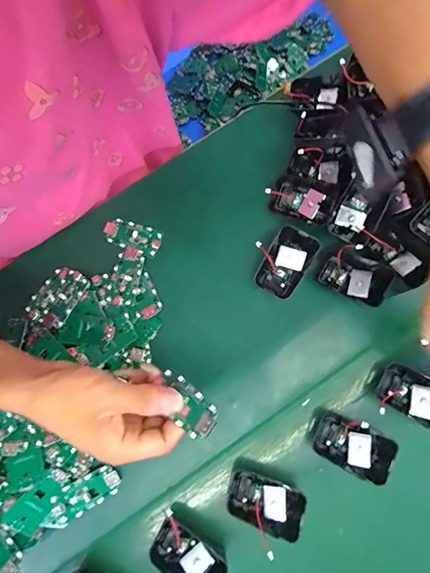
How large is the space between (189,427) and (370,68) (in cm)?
30.9

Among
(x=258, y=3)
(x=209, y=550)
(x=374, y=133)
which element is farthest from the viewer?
(x=209, y=550)

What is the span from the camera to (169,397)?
292 mm

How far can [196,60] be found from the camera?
876 millimetres

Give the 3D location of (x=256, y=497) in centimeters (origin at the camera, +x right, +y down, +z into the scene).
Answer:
(4.0, 20.1, 35.9)

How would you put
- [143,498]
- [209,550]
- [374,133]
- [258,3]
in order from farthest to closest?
1. [143,498]
2. [209,550]
3. [374,133]
4. [258,3]

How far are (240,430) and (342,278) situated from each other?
0.603 feet

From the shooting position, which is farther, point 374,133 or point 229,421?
point 229,421

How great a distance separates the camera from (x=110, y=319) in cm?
38.7

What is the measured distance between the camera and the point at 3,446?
360 mm

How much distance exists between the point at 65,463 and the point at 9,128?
29.6 centimetres

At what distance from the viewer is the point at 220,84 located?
86.5 cm

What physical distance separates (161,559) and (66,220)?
348mm

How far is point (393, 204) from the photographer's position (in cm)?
38.5

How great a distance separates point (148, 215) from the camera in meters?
0.446

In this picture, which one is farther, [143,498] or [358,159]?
[143,498]

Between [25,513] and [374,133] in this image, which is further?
[25,513]

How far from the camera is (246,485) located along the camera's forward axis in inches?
14.36

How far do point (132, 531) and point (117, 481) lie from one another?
0.052 metres

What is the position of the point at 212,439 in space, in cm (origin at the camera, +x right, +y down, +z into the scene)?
(-0.3, 15.2, 37.3)

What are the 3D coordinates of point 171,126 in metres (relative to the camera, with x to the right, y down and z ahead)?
(-0.047, -0.174, 0.409)

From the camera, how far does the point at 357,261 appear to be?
38.3cm

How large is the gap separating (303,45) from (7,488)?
100.2 cm
